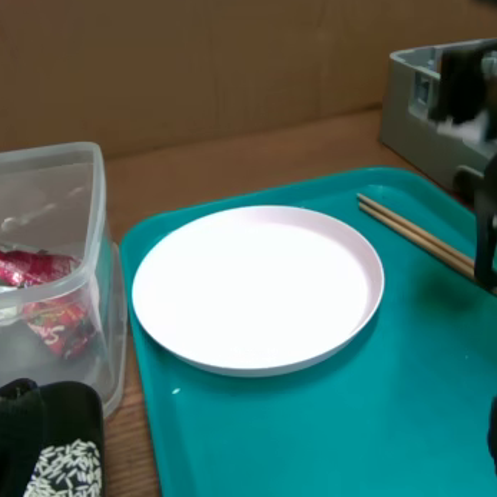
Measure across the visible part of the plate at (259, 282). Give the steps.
Real size ≈ 18.1 cm
Opposite edges: (133, 291), (381, 291)
Apparent size = 381 − 133 = 248 px
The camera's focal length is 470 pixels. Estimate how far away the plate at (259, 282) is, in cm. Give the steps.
Distance = focal length × real size / apparent size = 470 × 18.1 / 248 = 34.3 cm
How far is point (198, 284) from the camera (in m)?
0.368
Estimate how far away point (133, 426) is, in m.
0.275
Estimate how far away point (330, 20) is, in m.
0.591
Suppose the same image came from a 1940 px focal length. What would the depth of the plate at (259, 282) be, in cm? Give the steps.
Distance = focal length × real size / apparent size = 1940 × 18.1 / 248 = 141.6 cm
